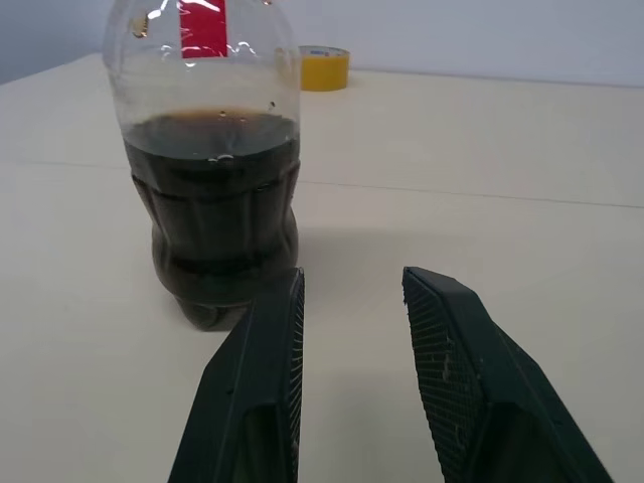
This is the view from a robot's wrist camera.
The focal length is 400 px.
Query: how far away is the dark drink at pixel x=213, y=191 from the camera in this shot
Result: ~0.127 m.
Query: What's the distance to the spot at x=462, y=339 from the camera position?
Result: ~0.067 m.
Query: Tell me if the spot at x=201, y=293 is farther away than the spot at x=528, y=374. Answer yes or no.
Result: Yes.
Query: Next: the spot at x=461, y=368 or the spot at x=302, y=288, which is closer to the camera?
Result: The spot at x=461, y=368.
Query: The spot at x=474, y=401 and the spot at x=178, y=248: which one is nearer to the camera?
Result: The spot at x=474, y=401.
Query: What is the Euclidean distance between the spot at x=178, y=248 and the spot at x=201, y=293?
Result: ~0.019 m.
Query: Calculate the distance from the spot at x=528, y=374 to the dark drink at pixel x=213, y=191.
Result: ~0.100 m.
